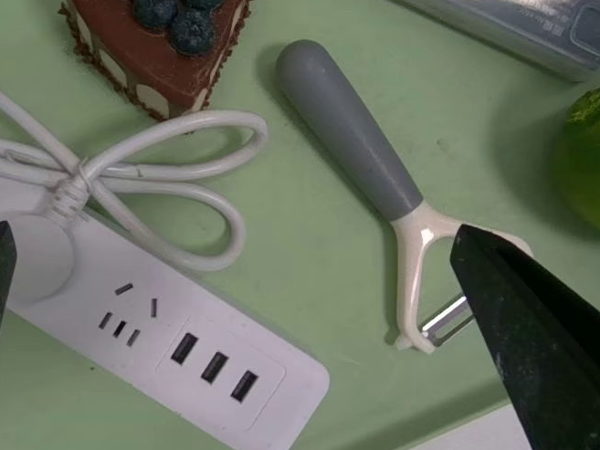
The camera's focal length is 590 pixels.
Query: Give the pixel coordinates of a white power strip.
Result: <155, 330>
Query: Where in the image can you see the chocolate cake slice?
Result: <165, 12>
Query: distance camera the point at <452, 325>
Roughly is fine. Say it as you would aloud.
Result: twenty-eight centimetres
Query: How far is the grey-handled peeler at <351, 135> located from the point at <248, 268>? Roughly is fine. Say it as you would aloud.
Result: seven centimetres
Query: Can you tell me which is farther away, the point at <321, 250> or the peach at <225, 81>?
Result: not in frame
